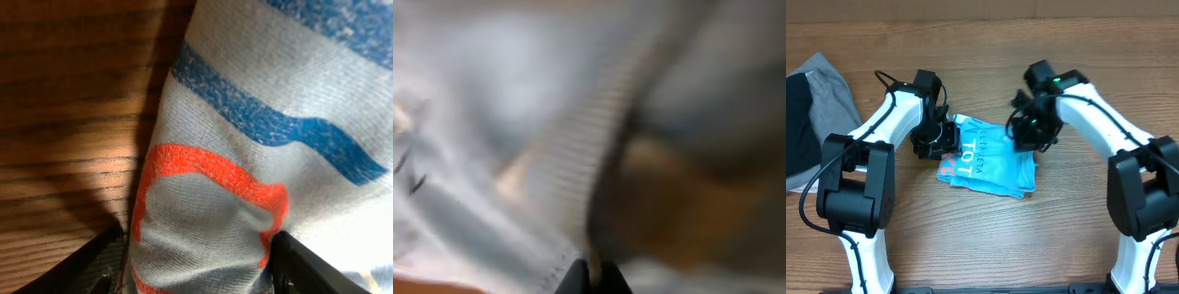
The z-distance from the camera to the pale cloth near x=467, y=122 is 0.165 m.
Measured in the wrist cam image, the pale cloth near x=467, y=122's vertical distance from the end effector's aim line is 0.016 m up.
